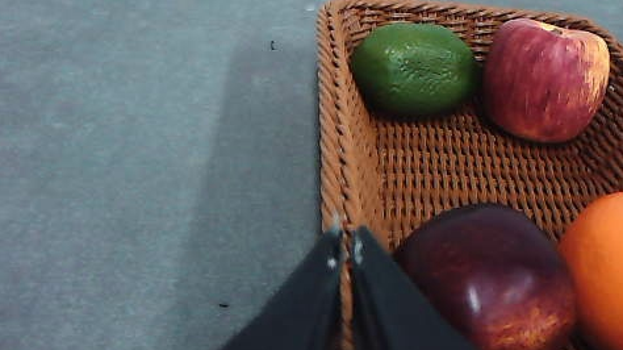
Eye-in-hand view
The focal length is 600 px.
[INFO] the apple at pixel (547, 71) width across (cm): 6.8
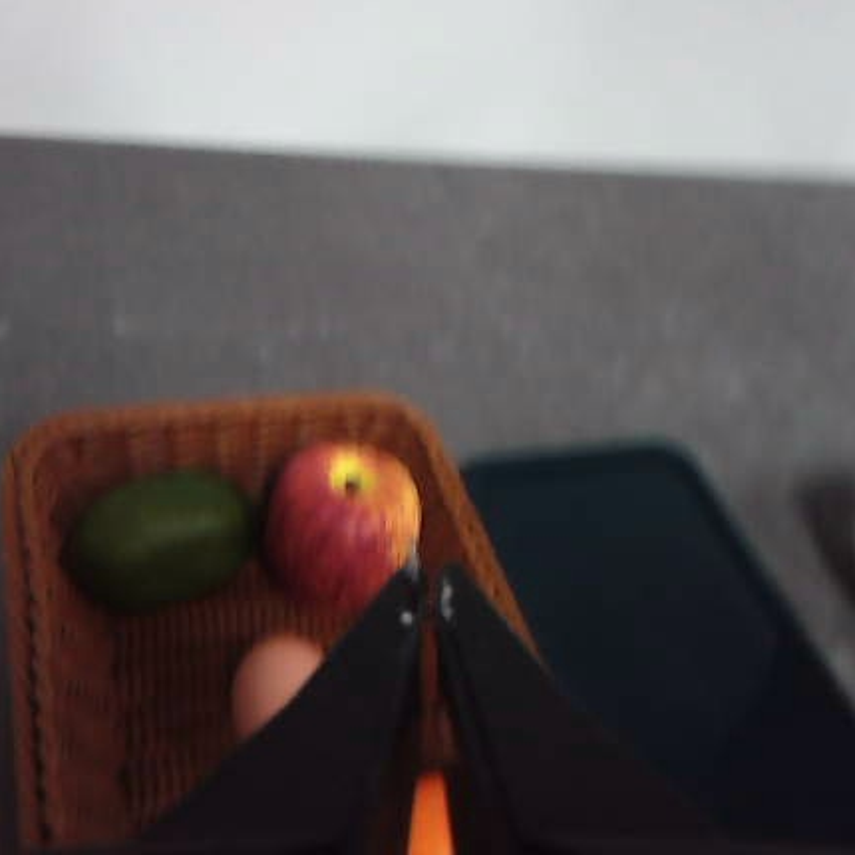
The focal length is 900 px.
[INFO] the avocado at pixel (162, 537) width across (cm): 5.4
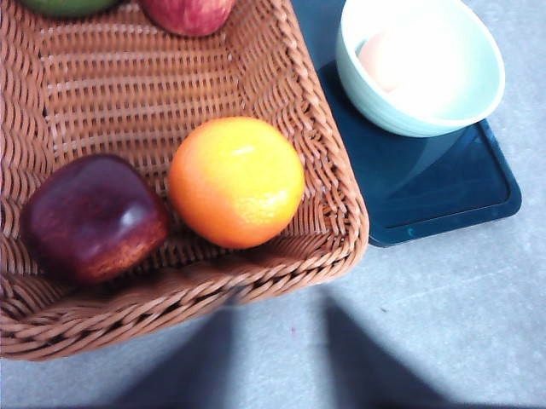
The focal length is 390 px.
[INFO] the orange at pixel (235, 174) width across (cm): 7.4
